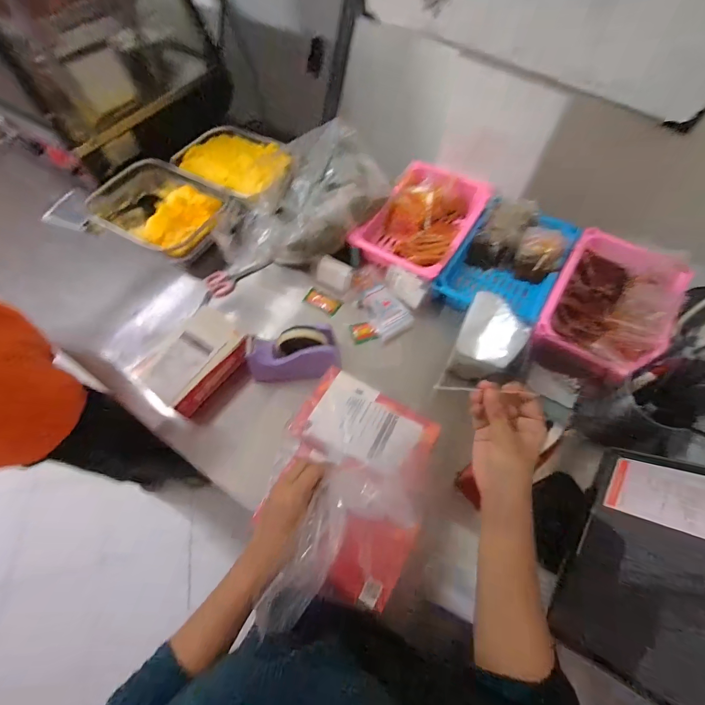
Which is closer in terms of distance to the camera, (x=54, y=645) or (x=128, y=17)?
(x=128, y=17)

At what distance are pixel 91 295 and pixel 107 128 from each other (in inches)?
14.82

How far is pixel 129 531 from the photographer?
1712 mm

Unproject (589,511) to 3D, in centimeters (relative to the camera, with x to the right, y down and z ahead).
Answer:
(31.3, 20.9, 44.6)

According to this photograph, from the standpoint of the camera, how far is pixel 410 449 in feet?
1.415

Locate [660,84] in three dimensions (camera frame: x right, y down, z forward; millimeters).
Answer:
(471, -410, 517)

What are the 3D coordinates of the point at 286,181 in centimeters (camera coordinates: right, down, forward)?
(-14.2, -36.5, 72.4)

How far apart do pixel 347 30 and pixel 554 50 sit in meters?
0.439

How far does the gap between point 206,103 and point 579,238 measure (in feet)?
3.479

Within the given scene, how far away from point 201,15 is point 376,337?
3.113ft

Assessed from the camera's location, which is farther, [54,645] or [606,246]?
[54,645]

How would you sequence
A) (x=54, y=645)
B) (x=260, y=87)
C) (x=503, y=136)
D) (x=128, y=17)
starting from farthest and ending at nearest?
(x=54, y=645) → (x=260, y=87) → (x=128, y=17) → (x=503, y=136)

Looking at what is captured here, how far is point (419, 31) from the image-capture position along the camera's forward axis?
61.9 centimetres

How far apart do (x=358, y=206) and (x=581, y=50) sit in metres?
0.429

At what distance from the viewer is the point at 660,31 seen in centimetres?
48.9

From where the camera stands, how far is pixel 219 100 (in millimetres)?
1008

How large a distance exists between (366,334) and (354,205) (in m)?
0.257

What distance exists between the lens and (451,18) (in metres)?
0.587

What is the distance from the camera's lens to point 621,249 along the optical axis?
699 mm

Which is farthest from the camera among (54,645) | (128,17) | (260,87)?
(54,645)

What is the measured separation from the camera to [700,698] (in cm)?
29.7

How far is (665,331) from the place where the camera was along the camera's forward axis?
0.589 meters

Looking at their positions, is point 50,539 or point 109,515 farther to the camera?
point 109,515
